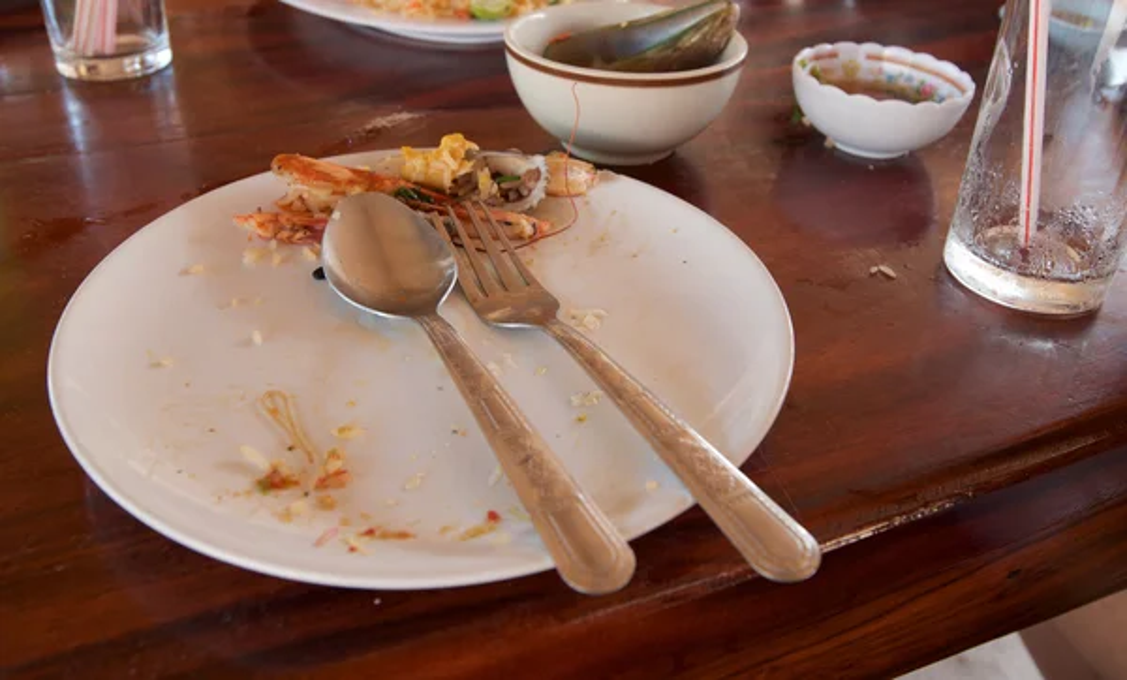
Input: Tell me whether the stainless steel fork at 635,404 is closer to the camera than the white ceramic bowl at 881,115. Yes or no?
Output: yes
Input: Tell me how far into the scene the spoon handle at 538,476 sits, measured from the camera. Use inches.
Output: The depth is 15.1 in.
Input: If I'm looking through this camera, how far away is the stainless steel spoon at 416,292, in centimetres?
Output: Maybe 47.1 cm.
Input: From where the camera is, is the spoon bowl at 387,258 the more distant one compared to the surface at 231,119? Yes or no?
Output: no
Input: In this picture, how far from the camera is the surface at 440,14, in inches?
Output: Its depth is about 28.6 in.
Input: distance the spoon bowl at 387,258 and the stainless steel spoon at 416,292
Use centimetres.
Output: roughly 2.0 cm
